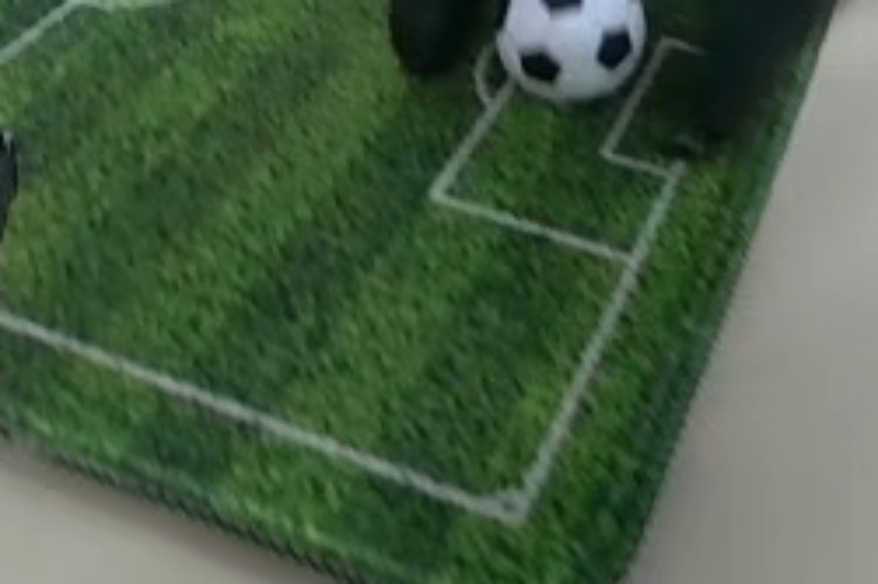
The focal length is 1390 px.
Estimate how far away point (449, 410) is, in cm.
16.5
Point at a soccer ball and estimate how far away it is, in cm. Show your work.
Location: (571, 26)
Edge pixels: (498, 29), (645, 29)
Span in pixels = 645 − 498 = 147 px
Physical span ≈ 2.4 cm
Distance from the camera = focal length × physical span ÷ span in pixels = 1390 × 2.4 ÷ 147 = 22.7 cm
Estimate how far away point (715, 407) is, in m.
0.171
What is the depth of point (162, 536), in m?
0.151
